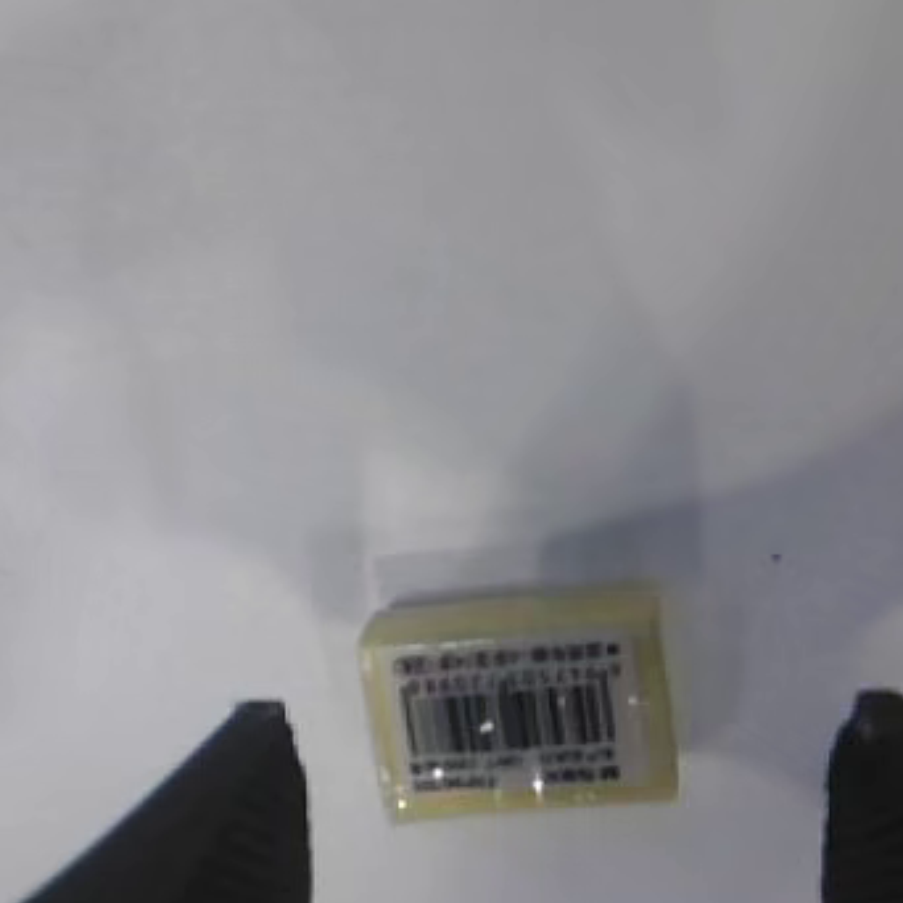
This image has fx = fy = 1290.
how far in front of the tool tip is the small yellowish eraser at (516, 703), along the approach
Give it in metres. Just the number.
0.017
